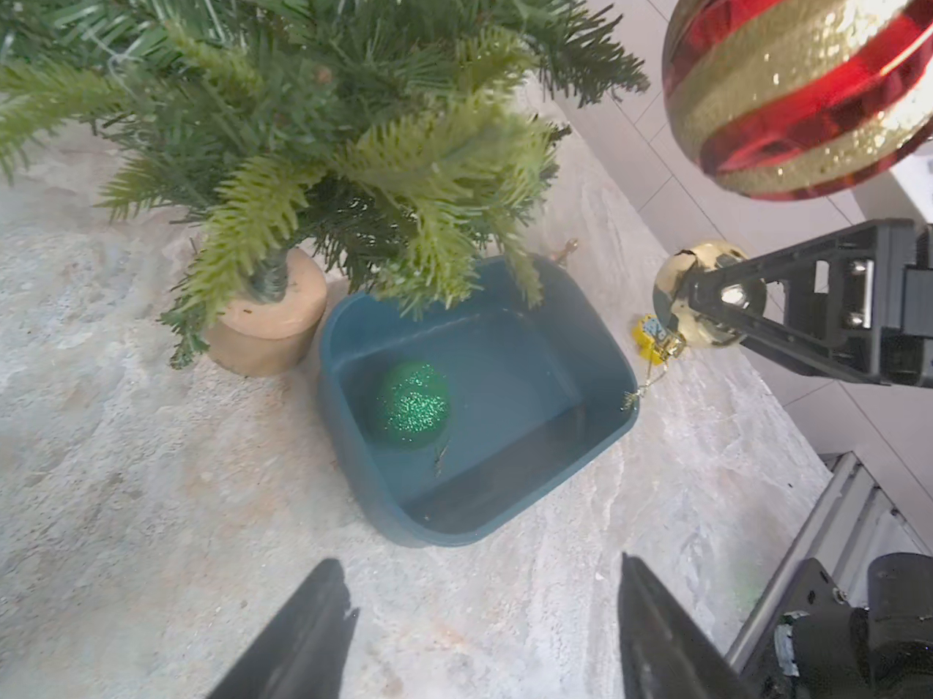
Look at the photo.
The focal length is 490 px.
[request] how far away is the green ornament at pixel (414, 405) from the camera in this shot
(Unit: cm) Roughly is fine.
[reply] 34 cm
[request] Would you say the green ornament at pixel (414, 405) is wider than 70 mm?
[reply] no
